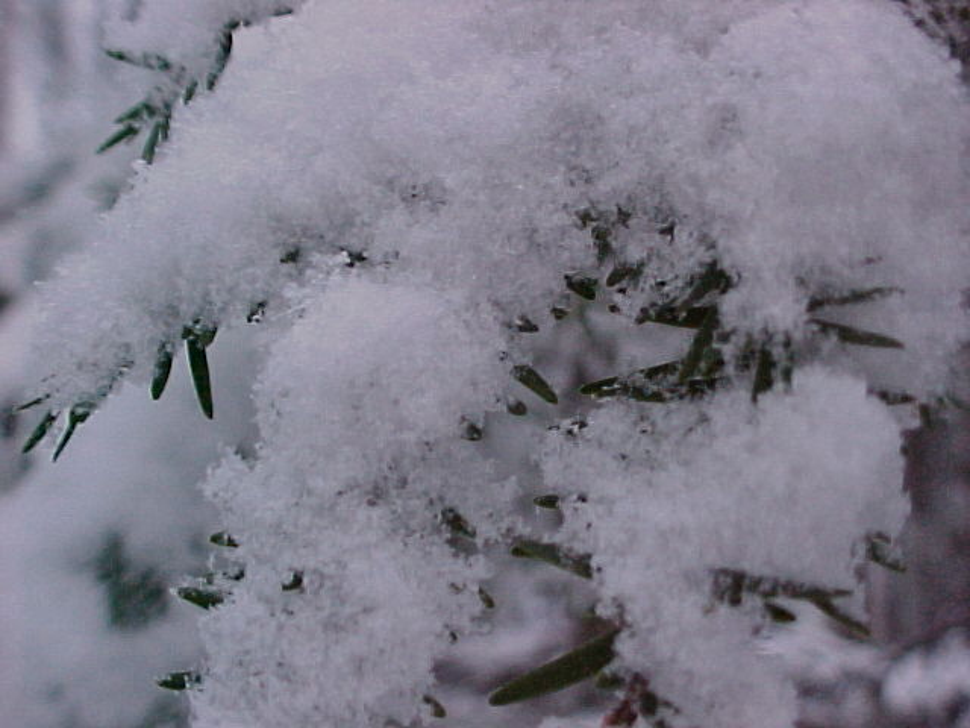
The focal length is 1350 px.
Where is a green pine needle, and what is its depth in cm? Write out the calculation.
Position in the image: (560, 672)
Endpoints: (490, 704), (619, 631)
Span in the image = √((619 - 490)² + (704 - 631)²) = 148 px
Physical span ≈ 1.8 cm
Depth = focal length · physical span / span in the image = 1350 · 1.8 / 148 = 16.4 cm
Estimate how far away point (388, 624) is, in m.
0.177
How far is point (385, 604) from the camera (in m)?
0.179
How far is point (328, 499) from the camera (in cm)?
18.1
